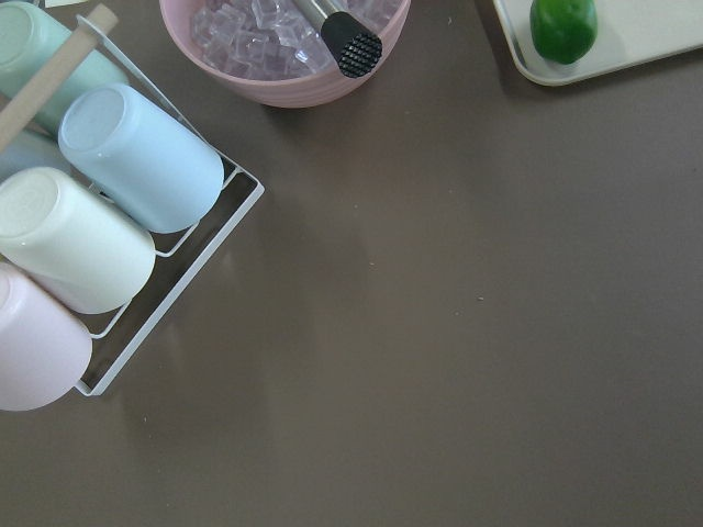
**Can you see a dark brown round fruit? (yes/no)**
no

**Give the pixel coordinates of an ice bowl.**
column 279, row 51

